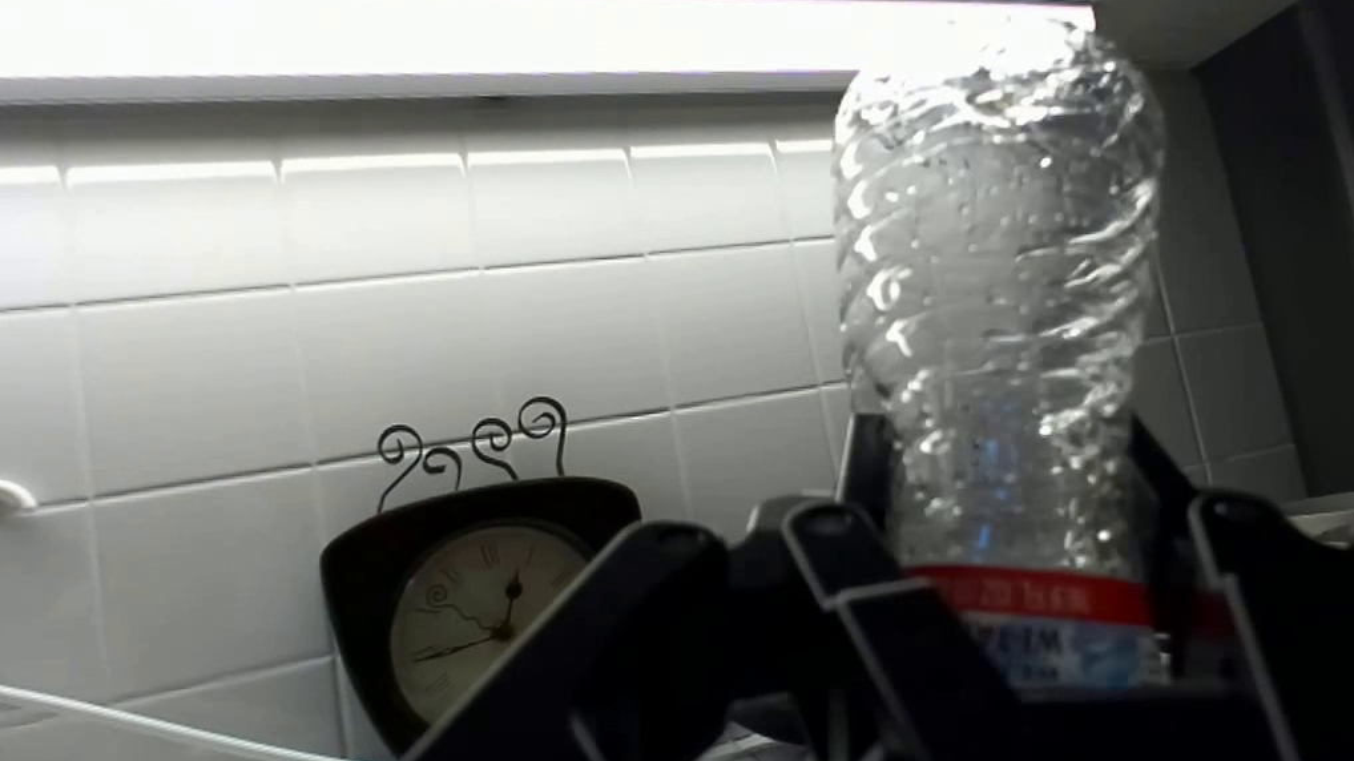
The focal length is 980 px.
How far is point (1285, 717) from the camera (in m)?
0.083
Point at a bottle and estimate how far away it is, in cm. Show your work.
Location: (1000, 136)
Edges: (845, 350), (1132, 354)
Apparent size = sqrt((1132 - 845)^2 + (354 - 350)^2) = 287 px
Actual size: about 4.4 cm
Distance = focal length * actual size / apparent size = 980 * 4.4 / 287 = 15.0 cm
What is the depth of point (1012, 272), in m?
0.142
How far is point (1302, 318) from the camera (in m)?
0.994
